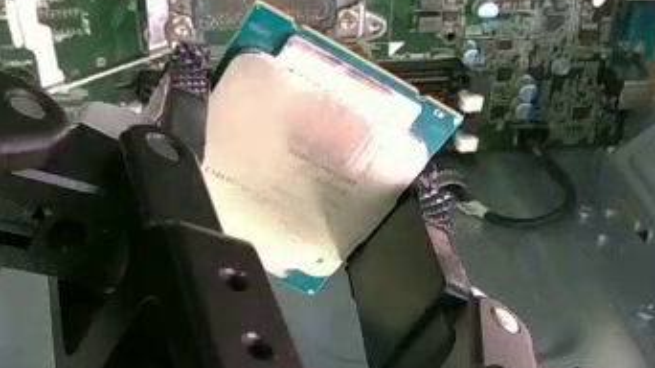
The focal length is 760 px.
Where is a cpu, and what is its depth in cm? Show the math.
Pixel: (328, 165)
Edge pixels: (207, 100), (392, 209)
Size in pixels = √((392 − 207)² + (209 − 100)²) = 215 px
Real size ≈ 4.3 cm
Depth = focal length × real size / size in pixels = 760 × 4.3 / 215 = 15.2 cm
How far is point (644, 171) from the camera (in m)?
0.283
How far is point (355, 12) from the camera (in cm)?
31.4
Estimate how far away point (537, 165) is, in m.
0.345
